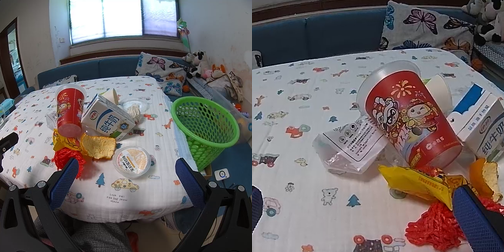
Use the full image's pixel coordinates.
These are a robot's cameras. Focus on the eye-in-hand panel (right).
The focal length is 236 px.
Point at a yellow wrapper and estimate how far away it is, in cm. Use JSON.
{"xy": [417, 181], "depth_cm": 20.6}
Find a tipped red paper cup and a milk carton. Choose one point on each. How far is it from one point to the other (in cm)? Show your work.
Tipped red paper cup: at (408, 122), depth ≈ 23.0 cm
Milk carton: at (484, 125), depth ≈ 23.3 cm
Difference across the image ≈ 9.1 cm
Depth difference = 23.3 - 23.0 = 0.3 cm
Distance = sqrt(difference across the image^2 + depth difference^2) = sqrt(9.1^2 + 0.3^2) = 9.1 cm
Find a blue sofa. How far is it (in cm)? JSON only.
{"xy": [295, 37], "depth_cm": 137.4}
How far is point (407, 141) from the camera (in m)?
0.228
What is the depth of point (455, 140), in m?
0.216
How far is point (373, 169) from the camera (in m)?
0.316
